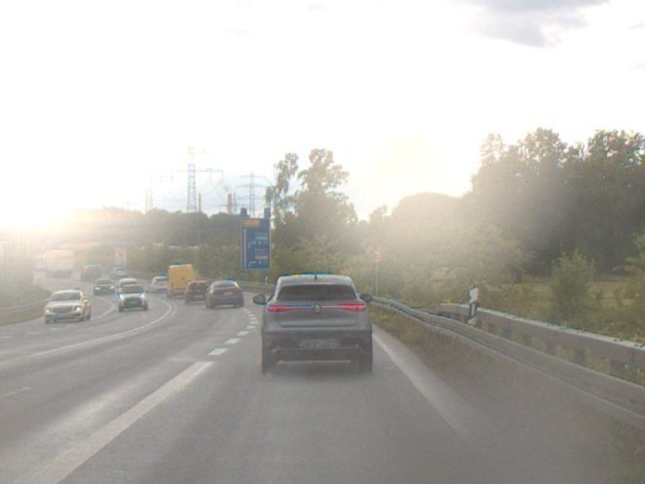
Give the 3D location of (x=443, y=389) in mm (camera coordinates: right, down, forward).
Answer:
(1562, 1822, 20419)

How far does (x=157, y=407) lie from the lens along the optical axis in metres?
18.3

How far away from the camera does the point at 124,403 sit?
19.0 meters

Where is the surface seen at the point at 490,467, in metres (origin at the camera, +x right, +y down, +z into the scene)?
(1.33, 1.71, 12.47)

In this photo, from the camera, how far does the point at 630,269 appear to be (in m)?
52.6

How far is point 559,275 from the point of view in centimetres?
6294

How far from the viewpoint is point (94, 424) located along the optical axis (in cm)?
1634

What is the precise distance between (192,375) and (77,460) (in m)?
11.4

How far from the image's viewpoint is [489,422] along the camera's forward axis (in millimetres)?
16235

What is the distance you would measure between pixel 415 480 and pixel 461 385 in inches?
400

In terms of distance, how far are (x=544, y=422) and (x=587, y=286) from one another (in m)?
47.4

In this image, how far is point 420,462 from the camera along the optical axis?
1278 centimetres

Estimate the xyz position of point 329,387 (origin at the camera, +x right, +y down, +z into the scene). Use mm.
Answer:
(94, 1869, 21131)

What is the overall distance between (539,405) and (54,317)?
203 feet

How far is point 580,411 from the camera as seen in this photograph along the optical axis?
13543 mm

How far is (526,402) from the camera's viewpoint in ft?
60.1

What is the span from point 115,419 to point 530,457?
5291mm
